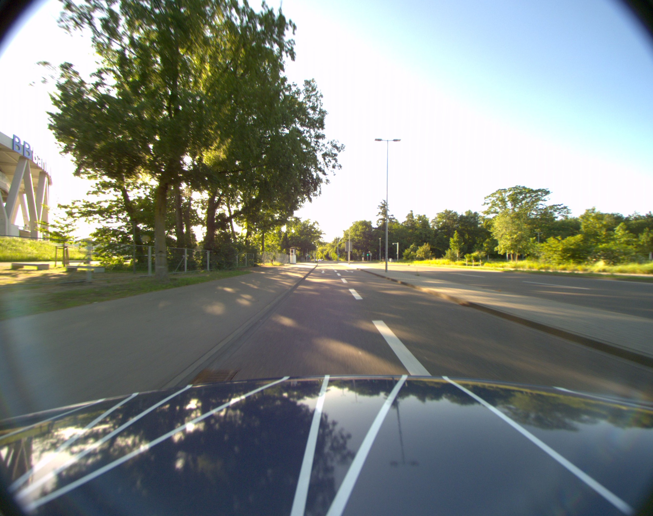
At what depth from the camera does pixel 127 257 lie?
2134 cm

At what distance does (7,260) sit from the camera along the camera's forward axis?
1164 inches

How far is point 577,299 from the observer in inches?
302

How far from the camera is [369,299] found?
9.00 meters

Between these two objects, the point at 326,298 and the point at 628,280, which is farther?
the point at 628,280

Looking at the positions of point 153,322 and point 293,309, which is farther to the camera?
point 293,309

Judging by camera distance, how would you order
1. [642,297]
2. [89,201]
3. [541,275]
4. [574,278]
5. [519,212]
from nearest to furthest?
[642,297], [574,278], [541,275], [89,201], [519,212]

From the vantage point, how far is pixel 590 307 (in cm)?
665

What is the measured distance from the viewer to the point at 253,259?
34.8 meters

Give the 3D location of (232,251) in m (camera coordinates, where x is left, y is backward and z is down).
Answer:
(10.54, -25.23, -1.01)

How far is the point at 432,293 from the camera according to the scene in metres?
9.14

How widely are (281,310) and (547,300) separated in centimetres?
903

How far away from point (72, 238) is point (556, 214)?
105m

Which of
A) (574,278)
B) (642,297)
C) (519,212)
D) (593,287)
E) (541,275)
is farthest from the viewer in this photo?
(519,212)

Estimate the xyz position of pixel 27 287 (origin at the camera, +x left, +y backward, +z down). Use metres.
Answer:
(13.28, -10.14, 1.20)

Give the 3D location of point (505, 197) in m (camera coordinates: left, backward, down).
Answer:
(-55.27, -71.18, -19.60)

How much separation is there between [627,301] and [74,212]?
35.6 meters

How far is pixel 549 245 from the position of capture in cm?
2232

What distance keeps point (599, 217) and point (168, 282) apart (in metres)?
35.3

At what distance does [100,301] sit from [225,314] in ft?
14.5

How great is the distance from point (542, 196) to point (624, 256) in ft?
216

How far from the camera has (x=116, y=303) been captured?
7.43 meters

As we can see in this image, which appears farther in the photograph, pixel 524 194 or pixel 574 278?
pixel 524 194
